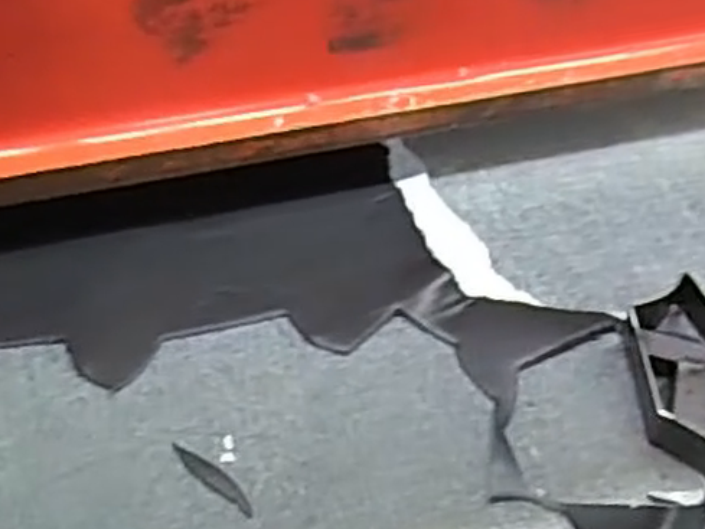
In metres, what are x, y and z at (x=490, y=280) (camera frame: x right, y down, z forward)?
(0.088, 0.010, 0.634)

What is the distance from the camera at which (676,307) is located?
62.4 centimetres

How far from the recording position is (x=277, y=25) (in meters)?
0.614

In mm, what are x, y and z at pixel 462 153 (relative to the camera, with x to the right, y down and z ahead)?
(78, -78, 702)

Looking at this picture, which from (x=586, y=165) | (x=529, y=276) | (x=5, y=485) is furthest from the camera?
(x=586, y=165)

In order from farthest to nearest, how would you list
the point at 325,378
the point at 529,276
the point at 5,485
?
the point at 529,276, the point at 325,378, the point at 5,485

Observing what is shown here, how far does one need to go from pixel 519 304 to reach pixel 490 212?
0.086 m

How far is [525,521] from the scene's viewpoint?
523 mm

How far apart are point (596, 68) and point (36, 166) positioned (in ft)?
1.243

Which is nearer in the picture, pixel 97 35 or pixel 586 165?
pixel 97 35

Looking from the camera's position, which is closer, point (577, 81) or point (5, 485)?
point (5, 485)

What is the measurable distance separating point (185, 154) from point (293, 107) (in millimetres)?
77

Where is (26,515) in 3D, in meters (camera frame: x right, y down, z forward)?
(-0.169, 0.130, 0.521)

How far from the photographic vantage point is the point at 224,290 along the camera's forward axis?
0.626 m

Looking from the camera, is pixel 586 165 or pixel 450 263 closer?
pixel 450 263

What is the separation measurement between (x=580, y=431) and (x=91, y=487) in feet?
0.888

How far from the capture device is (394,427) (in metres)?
0.562

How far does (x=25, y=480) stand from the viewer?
0.533 meters

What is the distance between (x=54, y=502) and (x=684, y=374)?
13.97 inches

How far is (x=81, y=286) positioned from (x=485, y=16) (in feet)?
1.014

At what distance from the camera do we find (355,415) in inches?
22.33

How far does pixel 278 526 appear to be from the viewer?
1.697 feet

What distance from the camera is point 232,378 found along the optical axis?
1.914 ft
